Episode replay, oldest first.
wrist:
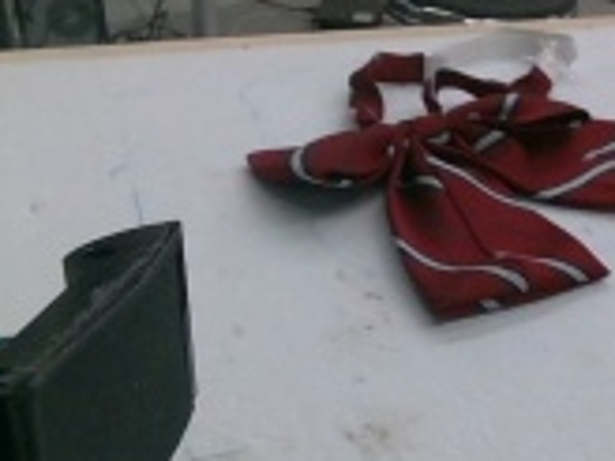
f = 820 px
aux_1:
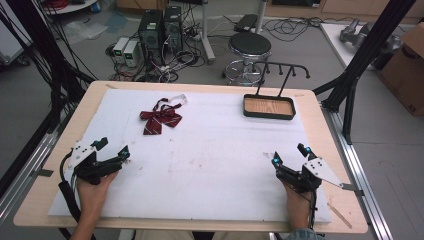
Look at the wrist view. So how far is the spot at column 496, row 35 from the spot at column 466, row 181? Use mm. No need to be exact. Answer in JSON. {"result_mm": 160}
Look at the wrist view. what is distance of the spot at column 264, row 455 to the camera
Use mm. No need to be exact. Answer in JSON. {"result_mm": 195}
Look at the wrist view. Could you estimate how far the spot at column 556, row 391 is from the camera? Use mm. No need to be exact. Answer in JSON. {"result_mm": 209}
